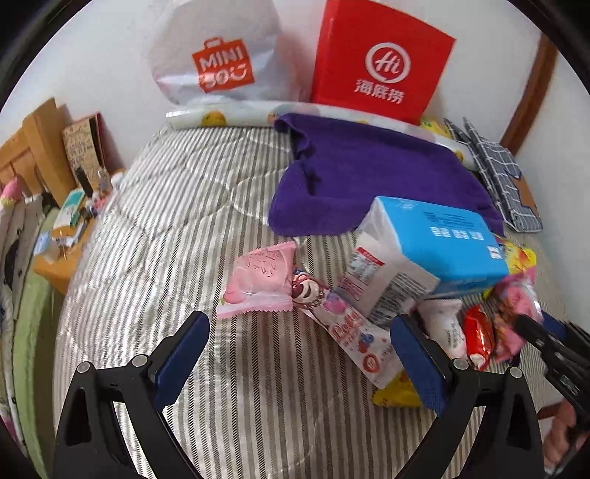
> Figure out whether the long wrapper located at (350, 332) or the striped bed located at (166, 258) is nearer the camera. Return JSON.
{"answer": "long wrapper"}
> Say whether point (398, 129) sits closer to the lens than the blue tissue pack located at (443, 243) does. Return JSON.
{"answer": false}
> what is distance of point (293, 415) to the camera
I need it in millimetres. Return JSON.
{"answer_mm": 127}
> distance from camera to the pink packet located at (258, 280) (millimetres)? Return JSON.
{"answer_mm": 155}
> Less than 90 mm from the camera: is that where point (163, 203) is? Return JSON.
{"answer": false}
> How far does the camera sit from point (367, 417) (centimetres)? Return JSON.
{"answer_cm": 13.0}
